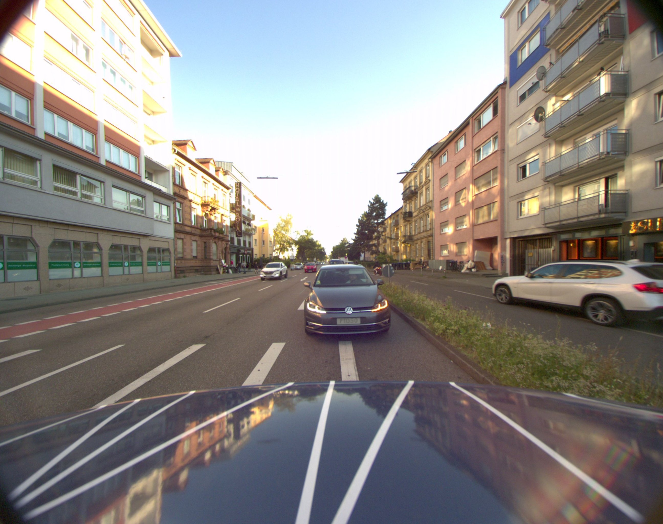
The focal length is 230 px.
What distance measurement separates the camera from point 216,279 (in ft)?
81.2

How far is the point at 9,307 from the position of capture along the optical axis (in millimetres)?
9743

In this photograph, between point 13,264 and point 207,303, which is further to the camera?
point 13,264

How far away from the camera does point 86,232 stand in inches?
581

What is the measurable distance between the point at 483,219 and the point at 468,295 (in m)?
13.7

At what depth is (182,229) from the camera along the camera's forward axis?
24402 millimetres

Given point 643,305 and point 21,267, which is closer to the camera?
point 643,305

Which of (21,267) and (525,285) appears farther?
(21,267)

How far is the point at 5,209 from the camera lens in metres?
10.9

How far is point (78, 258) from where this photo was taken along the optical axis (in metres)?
14.8

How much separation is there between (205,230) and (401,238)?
34.6 m

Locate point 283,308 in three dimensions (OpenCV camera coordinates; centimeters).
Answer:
(-182, 162, 851)

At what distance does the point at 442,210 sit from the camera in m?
30.1

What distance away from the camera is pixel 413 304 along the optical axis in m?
7.10

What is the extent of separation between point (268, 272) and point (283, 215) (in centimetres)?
3774

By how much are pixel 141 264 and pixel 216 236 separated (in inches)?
406

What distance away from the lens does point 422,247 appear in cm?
3651

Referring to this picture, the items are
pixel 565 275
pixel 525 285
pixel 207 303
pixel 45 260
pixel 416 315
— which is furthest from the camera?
pixel 45 260

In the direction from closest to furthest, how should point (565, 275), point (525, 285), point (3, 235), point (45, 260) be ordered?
point (565, 275), point (525, 285), point (3, 235), point (45, 260)

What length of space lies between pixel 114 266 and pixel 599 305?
24.7 meters

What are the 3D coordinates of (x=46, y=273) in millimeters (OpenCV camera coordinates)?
(-15566, 503, 12640)

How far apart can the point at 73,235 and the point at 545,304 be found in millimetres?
23175

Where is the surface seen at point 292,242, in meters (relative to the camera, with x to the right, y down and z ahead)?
(-9.75, -5.21, 55.83)
